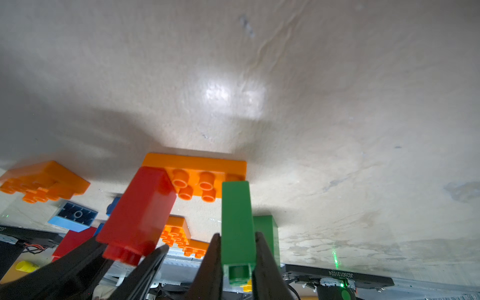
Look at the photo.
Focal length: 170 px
Do you know how wide the narrow green brick at (239, 251) is?
A. 1.5 centimetres
B. 2.8 centimetres
A
I want the one farther from the camera, the orange lego brick at (197, 175) or the narrow green brick at (239, 251).
A. the orange lego brick
B. the narrow green brick
A
